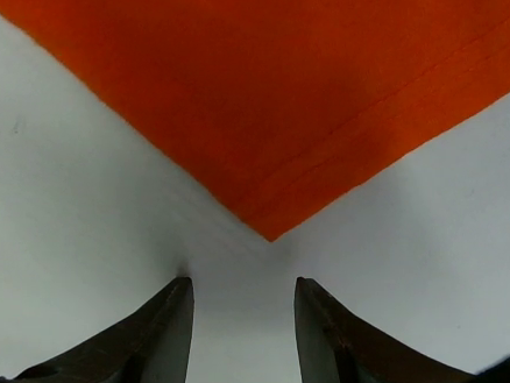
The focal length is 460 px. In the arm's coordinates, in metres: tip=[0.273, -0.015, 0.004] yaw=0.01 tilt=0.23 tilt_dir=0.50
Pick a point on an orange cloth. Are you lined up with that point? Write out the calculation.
Orange cloth: pixel (285, 69)
Spot straight below the gripper: (239, 278)
Gap right in the picture ≈ 0.013 m
Gap up in the picture ≈ 0.071 m
Picture right, in the arm's axes = (cos(yaw), sin(yaw)) = (cos(0.01), sin(0.01)) = (1.000, 0.010)
Picture up, in the arm's axes = (-sin(yaw), cos(yaw)) = (-0.010, 1.000)
Move = gap right * picture right + gap up * picture up = 0.013 * (1.000, 0.010) + 0.071 * (-0.010, 1.000) = (0.012, 0.071) m
Goal = tip + move = (0.273, -0.015) + (0.012, 0.071) = (0.285, 0.056) m
Length of the move = sqrt(0.012^2 + 0.071^2) = 0.072 m
Lined up (within 0.02 m)? 0.072 >= 0.02, so no
